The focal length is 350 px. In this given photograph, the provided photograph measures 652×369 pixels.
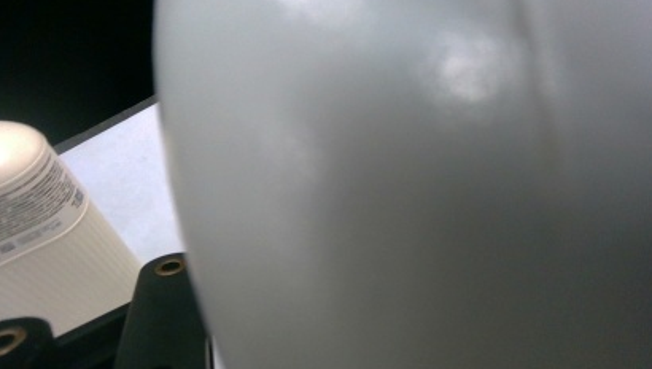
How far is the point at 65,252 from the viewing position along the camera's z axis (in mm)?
229

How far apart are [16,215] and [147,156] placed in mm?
243

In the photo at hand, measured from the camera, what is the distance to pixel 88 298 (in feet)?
0.87

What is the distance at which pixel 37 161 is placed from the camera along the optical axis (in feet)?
0.63

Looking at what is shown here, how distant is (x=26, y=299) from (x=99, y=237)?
58 millimetres

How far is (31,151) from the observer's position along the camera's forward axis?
0.625 ft

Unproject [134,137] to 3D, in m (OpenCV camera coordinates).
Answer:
(-0.251, -0.062, 0.449)

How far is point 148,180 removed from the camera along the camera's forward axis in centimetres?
39.9

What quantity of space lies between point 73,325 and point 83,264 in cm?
6.6

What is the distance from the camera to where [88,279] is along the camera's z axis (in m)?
0.26

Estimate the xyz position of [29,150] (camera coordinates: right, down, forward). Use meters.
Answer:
(-0.165, -0.019, 0.190)

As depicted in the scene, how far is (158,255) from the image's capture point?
0.34 m

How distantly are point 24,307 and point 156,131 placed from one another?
10.72 inches

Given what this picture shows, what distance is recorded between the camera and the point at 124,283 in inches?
11.33

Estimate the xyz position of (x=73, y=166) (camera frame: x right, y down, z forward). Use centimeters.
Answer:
(-30.5, -2.2, 41.4)

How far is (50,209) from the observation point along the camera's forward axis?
0.673 feet

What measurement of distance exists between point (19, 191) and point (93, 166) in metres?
0.26
